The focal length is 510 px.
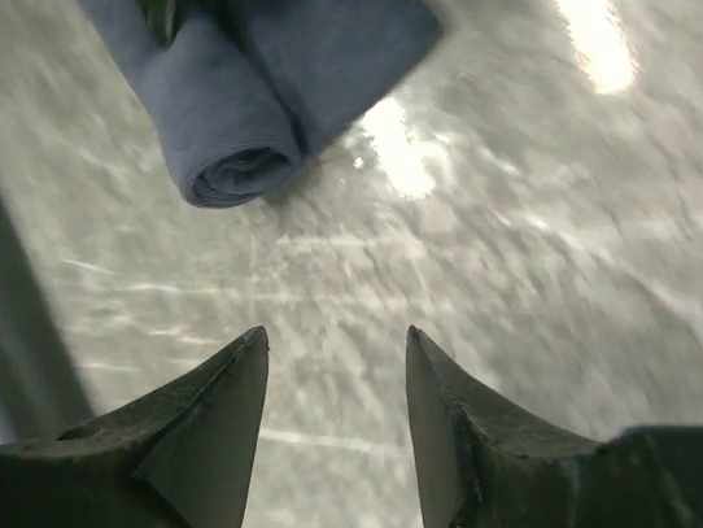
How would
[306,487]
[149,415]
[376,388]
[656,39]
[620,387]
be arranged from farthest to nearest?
[306,487]
[376,388]
[620,387]
[656,39]
[149,415]

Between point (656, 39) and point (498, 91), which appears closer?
point (656, 39)

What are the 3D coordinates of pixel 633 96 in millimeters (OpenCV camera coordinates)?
(101, -60, 181)

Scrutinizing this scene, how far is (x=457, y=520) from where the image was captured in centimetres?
7.3

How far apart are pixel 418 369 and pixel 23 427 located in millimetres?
394

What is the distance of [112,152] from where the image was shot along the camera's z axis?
302 millimetres

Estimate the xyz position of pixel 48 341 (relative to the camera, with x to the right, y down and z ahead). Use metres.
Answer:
(-0.215, 0.055, 0.359)

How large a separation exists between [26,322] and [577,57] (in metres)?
0.384

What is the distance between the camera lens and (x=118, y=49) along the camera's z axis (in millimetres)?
232

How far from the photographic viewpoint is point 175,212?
28.7cm

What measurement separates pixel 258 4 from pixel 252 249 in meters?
0.115

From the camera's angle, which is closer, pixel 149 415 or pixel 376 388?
pixel 149 415

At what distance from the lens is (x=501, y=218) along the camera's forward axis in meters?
0.208

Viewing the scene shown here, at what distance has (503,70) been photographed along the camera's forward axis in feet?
0.654

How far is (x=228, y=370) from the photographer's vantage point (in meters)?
0.108

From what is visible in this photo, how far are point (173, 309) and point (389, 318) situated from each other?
0.452ft

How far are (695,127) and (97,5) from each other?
0.811ft

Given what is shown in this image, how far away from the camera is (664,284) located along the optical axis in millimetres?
186

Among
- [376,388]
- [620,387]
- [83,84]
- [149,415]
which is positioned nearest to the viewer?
[149,415]

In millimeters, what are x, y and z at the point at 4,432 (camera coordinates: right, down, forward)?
(-278, 135, 402)

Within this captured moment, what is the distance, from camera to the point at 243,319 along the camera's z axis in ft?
0.910

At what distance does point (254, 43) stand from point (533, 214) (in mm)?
144
